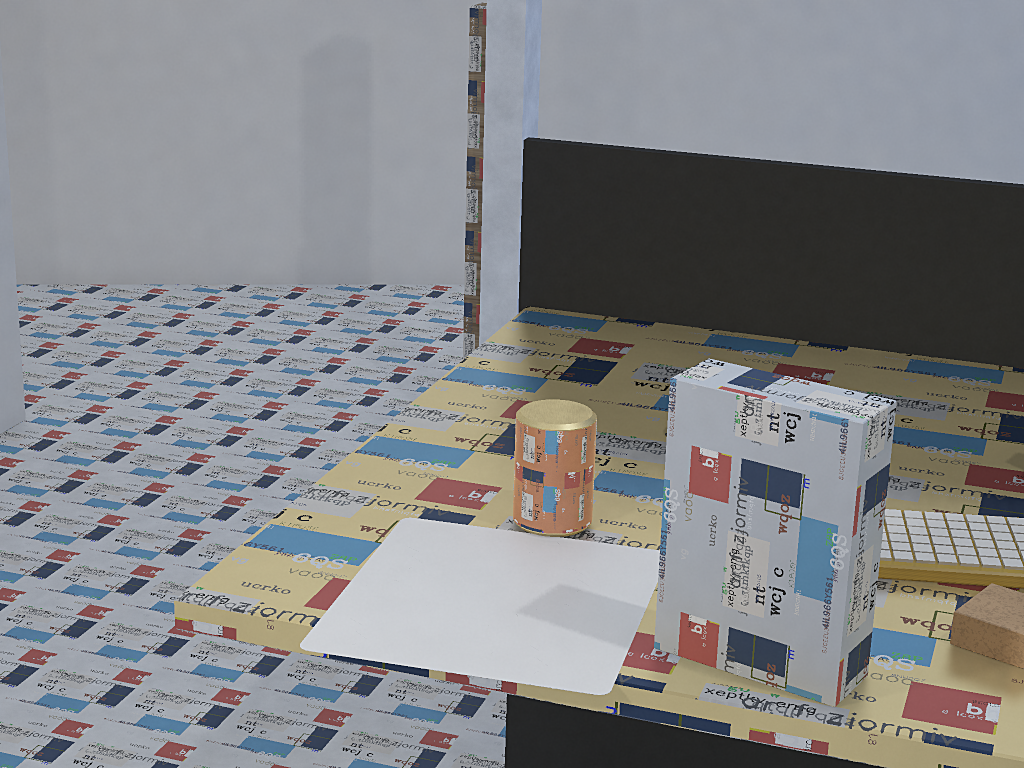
[INFO] shallower of the surface at column 203, row 263 and the surface at column 518, row 472: surface at column 518, row 472
[INFO] the box at column 772, row 527–the can at column 554, row 467 distance (metres): 0.31
[INFO] the box at column 772, row 527 distance from lens (metres): 1.33
[INFO] depth reading for the can at column 554, row 467 (metres): 1.59
[INFO] the surface at column 760, row 373 depth from viewpoint (metres): 1.36
[INFO] closer one (the surface at column 357, row 266, the surface at column 755, row 434): surface at column 755, row 434
[INFO] depth of the surface at column 829, row 493 (metres): 1.29
